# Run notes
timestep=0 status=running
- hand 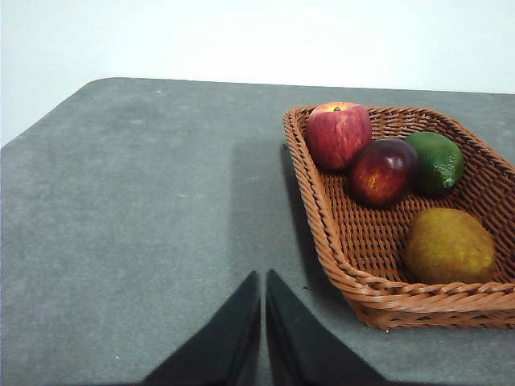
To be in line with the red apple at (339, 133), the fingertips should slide 7 cm right.
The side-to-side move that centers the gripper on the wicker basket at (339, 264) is 4 cm right.
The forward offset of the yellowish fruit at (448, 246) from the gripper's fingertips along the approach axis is 11 cm.
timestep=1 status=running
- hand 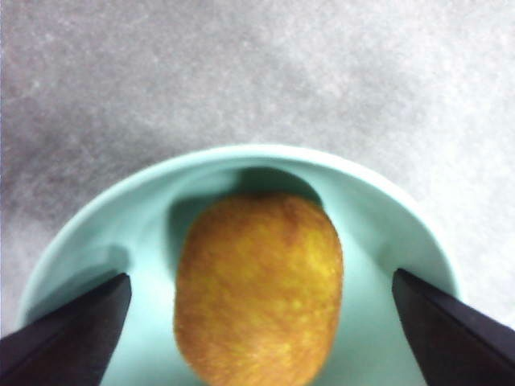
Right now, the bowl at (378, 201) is 5 cm from the gripper tips.
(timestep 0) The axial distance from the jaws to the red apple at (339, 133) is 26 cm.
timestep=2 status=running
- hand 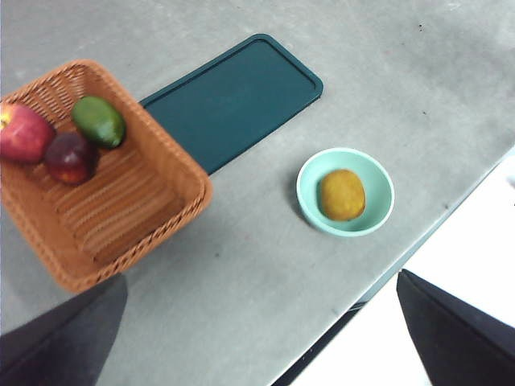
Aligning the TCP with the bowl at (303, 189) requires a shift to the right.
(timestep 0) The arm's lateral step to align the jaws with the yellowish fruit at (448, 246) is 12 cm right.
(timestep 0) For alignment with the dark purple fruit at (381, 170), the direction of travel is right.
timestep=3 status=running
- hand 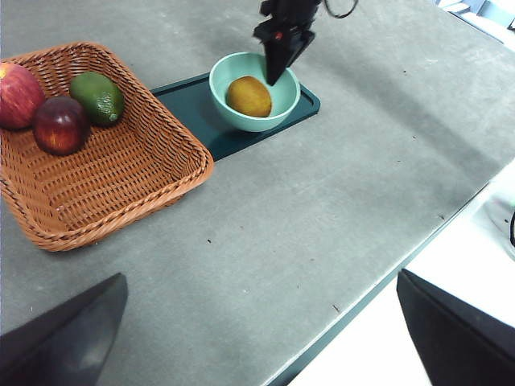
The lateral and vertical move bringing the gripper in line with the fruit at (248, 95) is 2 cm left and 2 cm up.
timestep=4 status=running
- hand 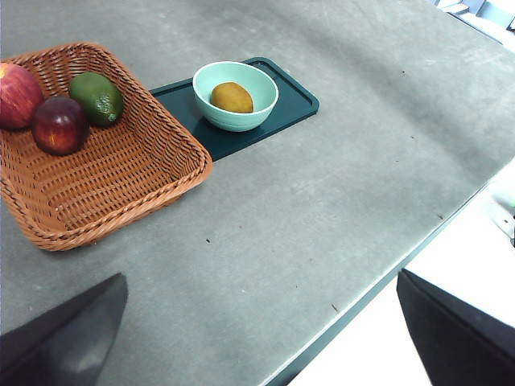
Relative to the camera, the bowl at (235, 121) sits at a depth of 50 cm.
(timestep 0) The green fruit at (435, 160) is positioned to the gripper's right.
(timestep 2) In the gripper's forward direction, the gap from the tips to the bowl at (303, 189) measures 35 cm.
